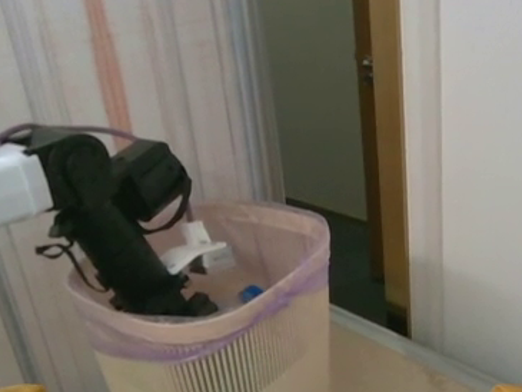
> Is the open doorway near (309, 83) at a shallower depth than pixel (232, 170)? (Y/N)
N
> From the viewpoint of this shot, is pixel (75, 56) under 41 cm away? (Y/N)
N
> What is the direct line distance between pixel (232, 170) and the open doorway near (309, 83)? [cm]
203.2 cm
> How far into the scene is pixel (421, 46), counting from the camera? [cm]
78.6 cm
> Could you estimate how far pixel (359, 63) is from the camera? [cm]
222.3 cm
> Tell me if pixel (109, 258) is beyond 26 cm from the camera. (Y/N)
Y
